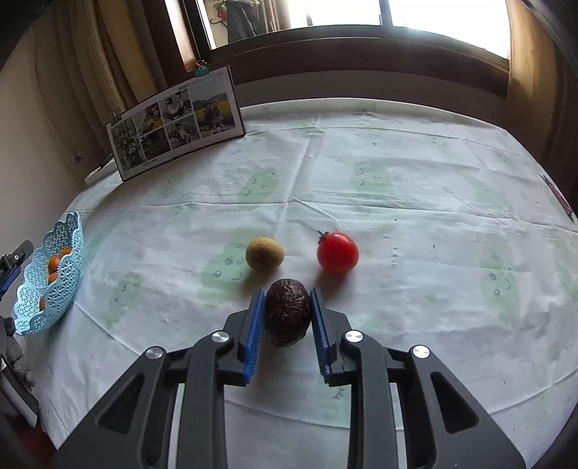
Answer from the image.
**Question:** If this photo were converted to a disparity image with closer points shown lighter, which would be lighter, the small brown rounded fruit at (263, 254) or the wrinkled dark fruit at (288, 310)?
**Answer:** the wrinkled dark fruit

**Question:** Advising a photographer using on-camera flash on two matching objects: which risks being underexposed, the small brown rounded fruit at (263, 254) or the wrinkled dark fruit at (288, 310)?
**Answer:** the small brown rounded fruit

